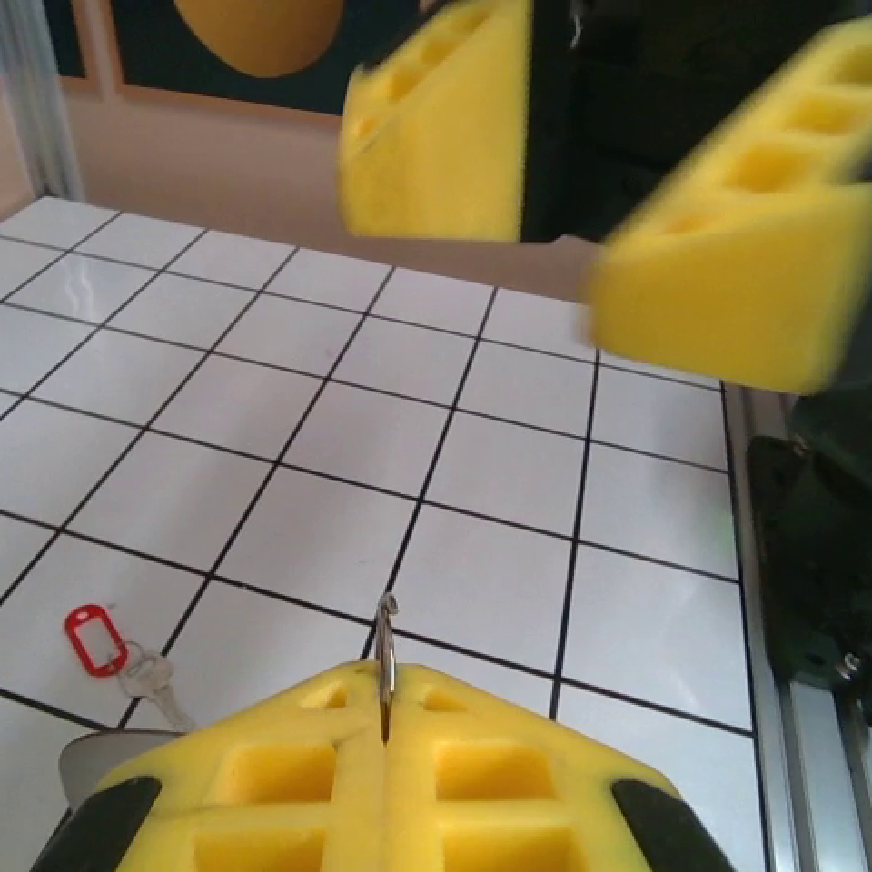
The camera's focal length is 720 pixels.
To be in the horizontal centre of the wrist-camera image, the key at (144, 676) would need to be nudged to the right.
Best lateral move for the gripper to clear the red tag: right.
